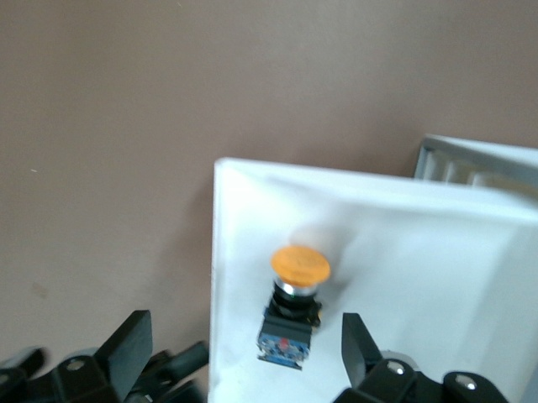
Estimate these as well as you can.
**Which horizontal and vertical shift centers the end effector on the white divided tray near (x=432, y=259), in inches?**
right 4.5 inches / up 0.7 inches

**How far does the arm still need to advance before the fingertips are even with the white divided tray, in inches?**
about 1.8 inches

